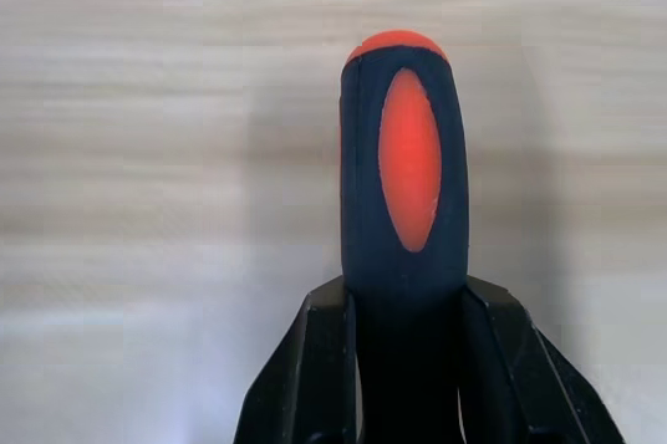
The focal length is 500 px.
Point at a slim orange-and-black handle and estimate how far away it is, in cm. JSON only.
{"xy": [402, 134], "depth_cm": 8.7}
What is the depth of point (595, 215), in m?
0.128
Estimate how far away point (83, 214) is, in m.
0.125
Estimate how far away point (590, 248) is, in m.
0.126
